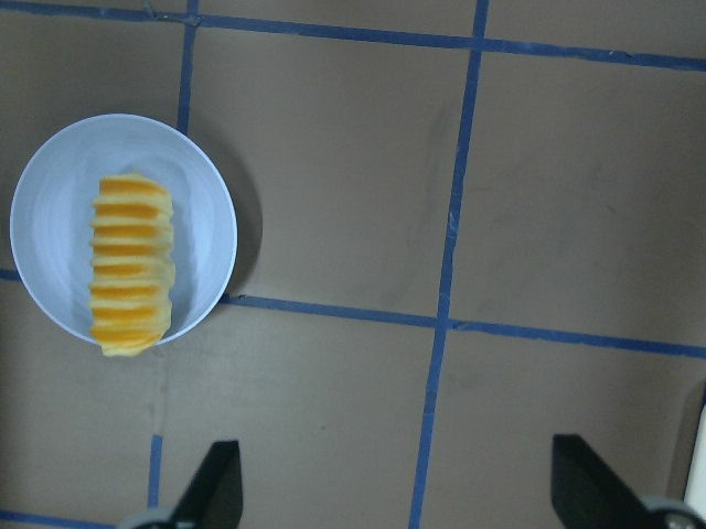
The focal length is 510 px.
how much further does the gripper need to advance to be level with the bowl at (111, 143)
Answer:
29.9cm
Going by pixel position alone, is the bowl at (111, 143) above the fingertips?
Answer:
yes
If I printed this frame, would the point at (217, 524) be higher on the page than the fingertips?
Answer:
no
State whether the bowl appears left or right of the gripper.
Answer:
left
